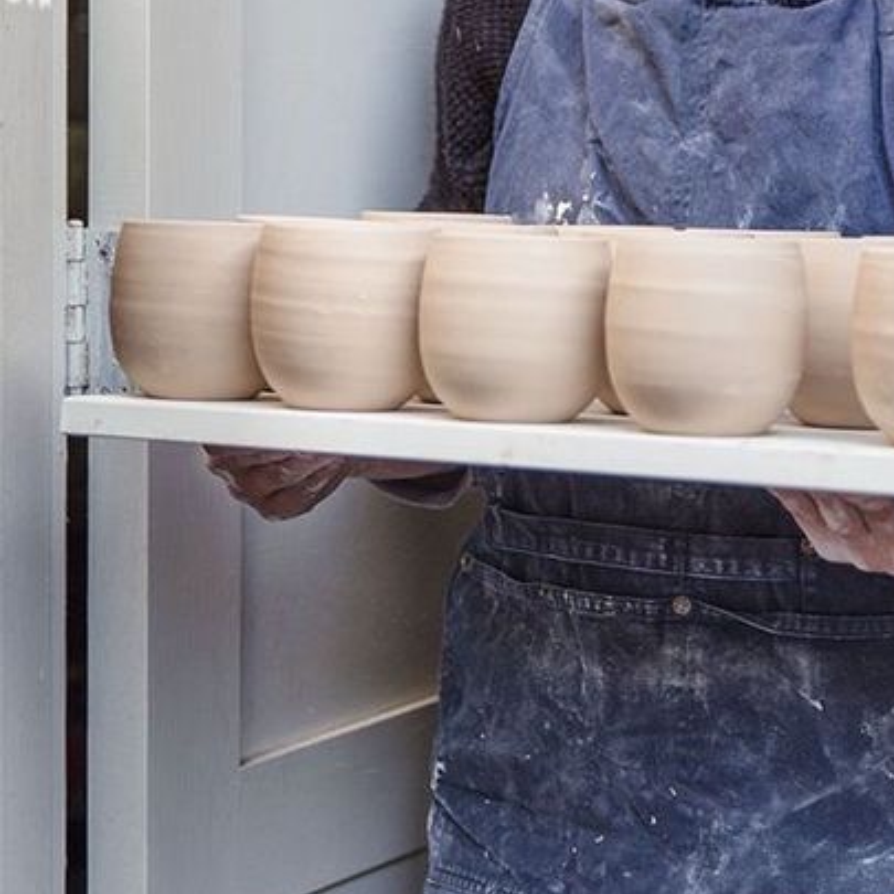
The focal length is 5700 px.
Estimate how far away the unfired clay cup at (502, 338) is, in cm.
276.4
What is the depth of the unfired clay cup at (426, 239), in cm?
292.5
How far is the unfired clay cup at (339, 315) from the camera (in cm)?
280.4
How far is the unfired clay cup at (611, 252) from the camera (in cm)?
281.7
